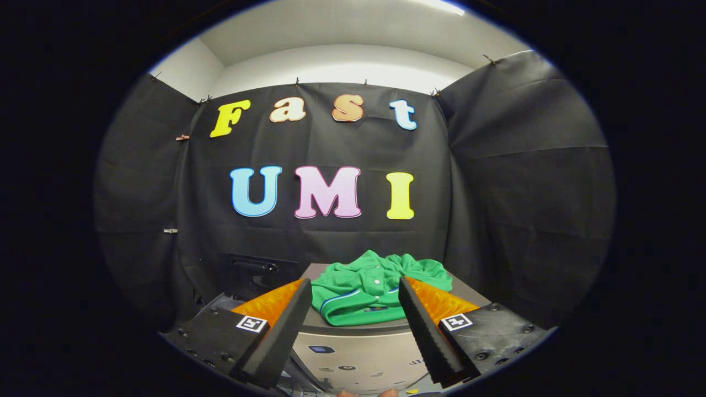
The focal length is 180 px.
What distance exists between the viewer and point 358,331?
0.212 meters

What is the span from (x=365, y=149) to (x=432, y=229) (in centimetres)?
67.5

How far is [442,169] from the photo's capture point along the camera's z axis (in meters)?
1.028

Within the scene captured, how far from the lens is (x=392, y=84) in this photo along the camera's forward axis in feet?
3.495

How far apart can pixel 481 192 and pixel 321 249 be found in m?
0.949

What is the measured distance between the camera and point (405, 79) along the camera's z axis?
3.510 ft

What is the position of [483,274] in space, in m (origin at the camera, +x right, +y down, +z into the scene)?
(0.690, 0.428, 0.742)

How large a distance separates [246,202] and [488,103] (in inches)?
58.99

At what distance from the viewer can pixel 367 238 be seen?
99.3 centimetres

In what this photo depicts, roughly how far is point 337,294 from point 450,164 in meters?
1.098

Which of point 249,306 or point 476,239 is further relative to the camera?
point 476,239

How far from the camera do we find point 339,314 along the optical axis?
0.237 m

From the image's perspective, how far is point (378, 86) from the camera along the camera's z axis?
3.432 ft

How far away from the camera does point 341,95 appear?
1.005m

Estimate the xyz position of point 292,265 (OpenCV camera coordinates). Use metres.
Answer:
(-0.213, 0.222, 0.532)

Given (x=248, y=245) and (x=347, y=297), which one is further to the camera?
(x=248, y=245)
